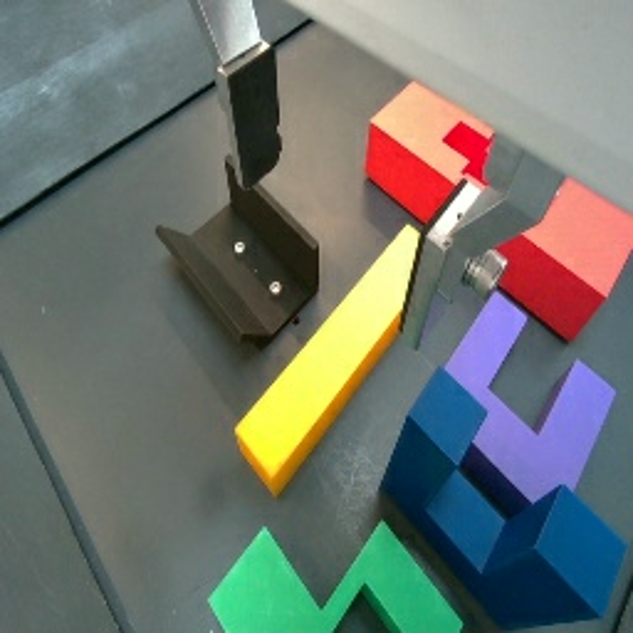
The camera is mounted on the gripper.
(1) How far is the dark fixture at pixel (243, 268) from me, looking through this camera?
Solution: about 35.7 centimetres
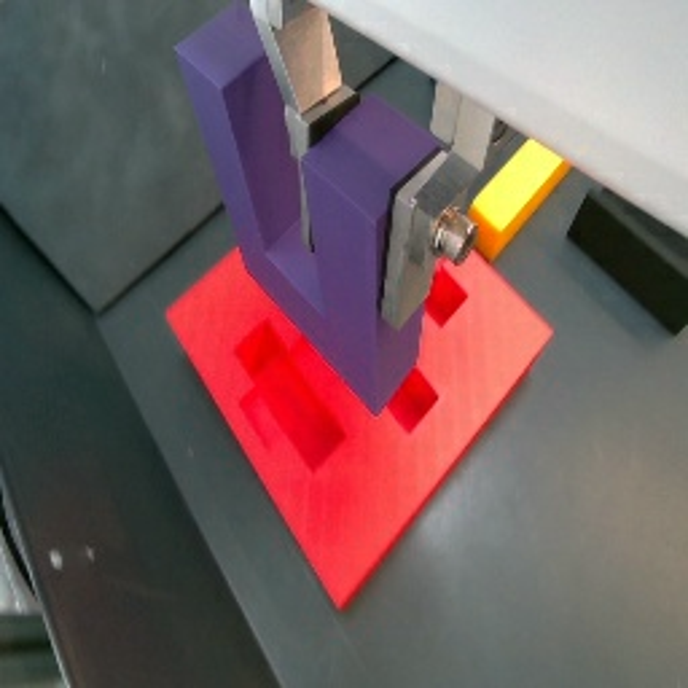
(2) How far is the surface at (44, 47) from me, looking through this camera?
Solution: about 37.5 centimetres
